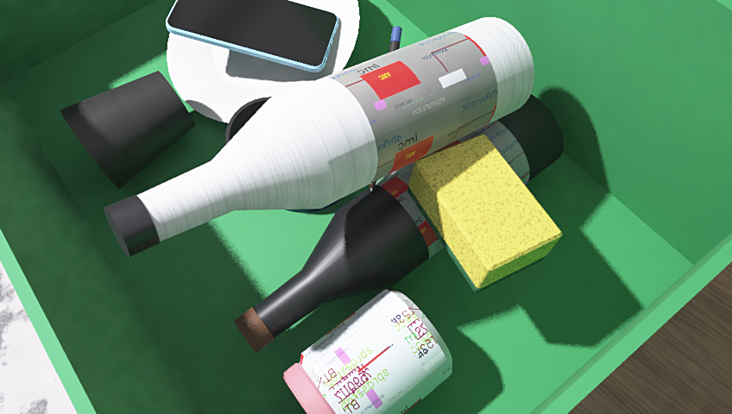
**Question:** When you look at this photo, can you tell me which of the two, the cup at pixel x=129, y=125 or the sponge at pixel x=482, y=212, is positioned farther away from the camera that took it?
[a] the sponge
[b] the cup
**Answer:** b

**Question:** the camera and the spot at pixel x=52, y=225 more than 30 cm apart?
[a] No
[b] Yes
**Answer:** b

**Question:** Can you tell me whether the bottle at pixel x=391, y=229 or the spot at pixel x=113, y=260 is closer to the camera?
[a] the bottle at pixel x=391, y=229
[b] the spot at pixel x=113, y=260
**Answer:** a

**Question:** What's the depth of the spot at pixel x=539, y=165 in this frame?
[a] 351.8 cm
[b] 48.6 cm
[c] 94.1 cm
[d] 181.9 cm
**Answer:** b

